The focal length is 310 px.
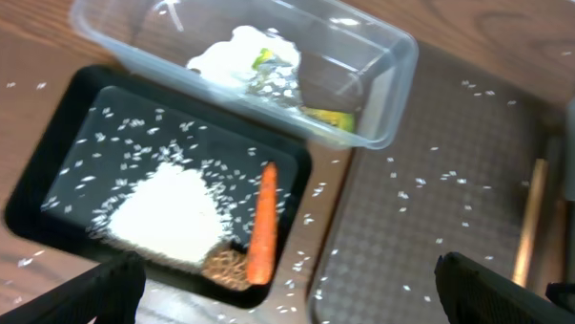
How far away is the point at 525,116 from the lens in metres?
0.45

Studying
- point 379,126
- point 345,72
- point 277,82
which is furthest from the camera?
point 345,72

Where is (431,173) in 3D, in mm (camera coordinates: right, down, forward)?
(195, 15, 414)

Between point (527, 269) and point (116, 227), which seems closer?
point (116, 227)

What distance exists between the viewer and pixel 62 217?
33.7 cm

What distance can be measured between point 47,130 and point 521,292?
389 mm

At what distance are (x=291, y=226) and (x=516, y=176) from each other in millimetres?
337

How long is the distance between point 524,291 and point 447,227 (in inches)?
15.08

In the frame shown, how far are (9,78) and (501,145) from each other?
2.069 feet

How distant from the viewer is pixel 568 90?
47.2cm

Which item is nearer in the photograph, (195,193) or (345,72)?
(195,193)

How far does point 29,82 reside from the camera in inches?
13.85

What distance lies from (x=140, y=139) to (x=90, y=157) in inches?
2.23

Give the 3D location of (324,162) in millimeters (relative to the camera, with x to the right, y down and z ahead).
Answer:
(47, 1, 395)

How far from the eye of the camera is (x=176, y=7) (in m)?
0.39

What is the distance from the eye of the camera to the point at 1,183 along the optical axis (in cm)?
33.6

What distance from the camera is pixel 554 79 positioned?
0.47 m

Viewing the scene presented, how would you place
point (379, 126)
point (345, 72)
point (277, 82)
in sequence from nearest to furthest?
point (379, 126)
point (277, 82)
point (345, 72)

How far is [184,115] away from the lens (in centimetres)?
36.9

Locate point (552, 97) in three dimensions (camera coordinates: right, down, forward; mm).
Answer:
(410, -100, 465)

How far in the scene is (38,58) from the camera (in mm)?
356

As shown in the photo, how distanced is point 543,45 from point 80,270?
0.71 meters

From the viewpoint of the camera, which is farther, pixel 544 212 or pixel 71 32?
pixel 544 212
